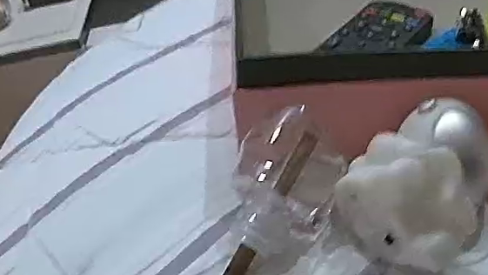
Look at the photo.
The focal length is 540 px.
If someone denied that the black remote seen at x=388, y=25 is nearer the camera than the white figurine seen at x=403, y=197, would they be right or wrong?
right
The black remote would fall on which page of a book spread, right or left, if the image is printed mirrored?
left
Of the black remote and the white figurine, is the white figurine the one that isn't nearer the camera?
no
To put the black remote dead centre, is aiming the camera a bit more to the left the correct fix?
no
